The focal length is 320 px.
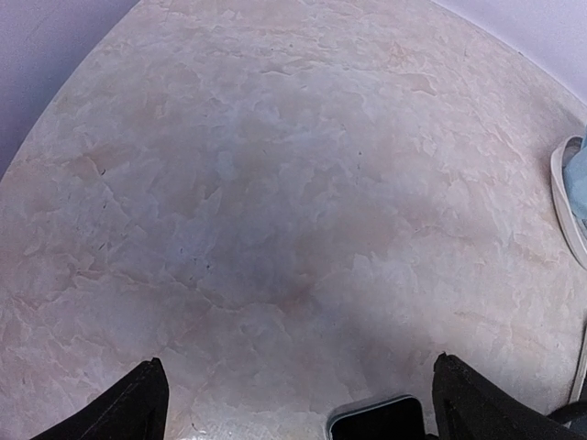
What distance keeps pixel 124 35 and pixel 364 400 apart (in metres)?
0.402

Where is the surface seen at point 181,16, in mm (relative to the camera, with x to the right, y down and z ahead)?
(-122, -219, 287)

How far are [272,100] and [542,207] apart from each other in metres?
0.300

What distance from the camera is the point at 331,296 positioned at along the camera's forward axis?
0.732 ft

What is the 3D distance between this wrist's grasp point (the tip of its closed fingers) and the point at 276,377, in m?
0.121

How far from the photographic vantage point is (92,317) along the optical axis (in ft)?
0.634

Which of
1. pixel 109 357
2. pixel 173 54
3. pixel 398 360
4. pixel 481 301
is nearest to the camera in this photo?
pixel 109 357

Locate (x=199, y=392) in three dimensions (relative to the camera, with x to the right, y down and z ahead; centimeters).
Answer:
(-6.4, 11.6, 19.1)

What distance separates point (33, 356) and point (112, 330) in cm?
7.8

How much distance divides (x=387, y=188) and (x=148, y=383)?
223mm

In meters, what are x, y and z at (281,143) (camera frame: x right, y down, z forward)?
(-0.011, -0.061, 0.254)

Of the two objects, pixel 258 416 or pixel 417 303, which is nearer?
pixel 258 416

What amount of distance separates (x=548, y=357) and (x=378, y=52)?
0.358 m

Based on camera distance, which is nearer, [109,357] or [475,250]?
[109,357]

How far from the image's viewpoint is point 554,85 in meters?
0.358

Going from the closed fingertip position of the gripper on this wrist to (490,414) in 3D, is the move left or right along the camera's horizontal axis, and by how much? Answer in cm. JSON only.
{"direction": "right", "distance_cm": 4.6}

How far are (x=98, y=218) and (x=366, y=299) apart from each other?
0.209 m

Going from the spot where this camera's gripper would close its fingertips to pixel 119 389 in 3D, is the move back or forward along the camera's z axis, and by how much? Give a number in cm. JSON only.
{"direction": "back", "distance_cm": 2.3}

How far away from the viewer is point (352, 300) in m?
0.224

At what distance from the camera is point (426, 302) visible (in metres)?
0.231

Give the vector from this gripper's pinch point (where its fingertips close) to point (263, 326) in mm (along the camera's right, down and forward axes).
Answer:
(-22, 21, 117)

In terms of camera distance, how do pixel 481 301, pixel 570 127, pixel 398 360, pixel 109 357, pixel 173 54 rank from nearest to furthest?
pixel 109 357 < pixel 398 360 < pixel 481 301 < pixel 173 54 < pixel 570 127

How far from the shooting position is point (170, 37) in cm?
27.6

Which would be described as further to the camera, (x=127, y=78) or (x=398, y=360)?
(x=127, y=78)

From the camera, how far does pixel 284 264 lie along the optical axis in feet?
0.741

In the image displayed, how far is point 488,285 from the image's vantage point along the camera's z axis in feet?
0.796

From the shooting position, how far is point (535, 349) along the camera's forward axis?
0.755 feet
